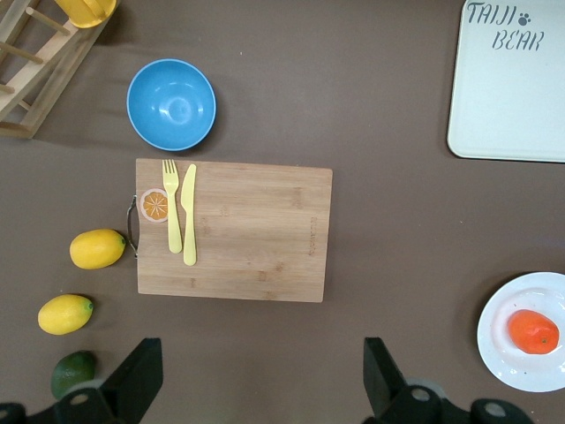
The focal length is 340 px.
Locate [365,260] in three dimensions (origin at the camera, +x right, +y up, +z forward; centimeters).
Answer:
(14.5, -8.0, 61.5)

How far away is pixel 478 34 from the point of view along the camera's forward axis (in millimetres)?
561

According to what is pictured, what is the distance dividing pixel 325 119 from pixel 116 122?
0.35 m

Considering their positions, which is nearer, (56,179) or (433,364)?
(56,179)

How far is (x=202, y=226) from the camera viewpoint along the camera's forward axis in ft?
1.93

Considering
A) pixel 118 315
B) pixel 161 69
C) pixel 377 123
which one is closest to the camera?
pixel 161 69

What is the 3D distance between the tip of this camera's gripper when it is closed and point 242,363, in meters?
0.53

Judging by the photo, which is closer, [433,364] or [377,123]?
[377,123]

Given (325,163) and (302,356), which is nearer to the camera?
(325,163)

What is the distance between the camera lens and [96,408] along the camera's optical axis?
0.325ft

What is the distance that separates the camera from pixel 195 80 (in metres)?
0.53

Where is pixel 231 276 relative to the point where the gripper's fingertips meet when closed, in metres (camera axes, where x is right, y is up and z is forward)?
(-0.084, -0.045, 0.438)

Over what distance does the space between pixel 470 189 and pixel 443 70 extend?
0.21m

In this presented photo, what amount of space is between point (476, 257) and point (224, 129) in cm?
50.4

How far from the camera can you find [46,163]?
57.7 cm

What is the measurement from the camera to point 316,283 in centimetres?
60.8

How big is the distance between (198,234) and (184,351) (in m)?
0.23

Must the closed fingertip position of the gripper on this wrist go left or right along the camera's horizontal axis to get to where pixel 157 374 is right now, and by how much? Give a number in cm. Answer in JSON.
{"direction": "left", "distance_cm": 4.5}

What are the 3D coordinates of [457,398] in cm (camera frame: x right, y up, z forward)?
(33.7, -35.8, 66.2)

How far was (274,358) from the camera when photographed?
0.64 metres

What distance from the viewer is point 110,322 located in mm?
623

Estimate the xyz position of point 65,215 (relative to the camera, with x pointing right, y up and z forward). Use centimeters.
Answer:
(-38.3, 0.0, 59.2)

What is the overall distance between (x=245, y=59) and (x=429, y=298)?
53.0 centimetres

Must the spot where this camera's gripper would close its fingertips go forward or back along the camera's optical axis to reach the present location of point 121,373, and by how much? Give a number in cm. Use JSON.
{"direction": "back", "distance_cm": 4.5}

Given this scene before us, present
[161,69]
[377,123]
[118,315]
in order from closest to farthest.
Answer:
[161,69] → [377,123] → [118,315]

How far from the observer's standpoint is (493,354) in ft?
2.07

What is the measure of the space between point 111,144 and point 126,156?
0.03m
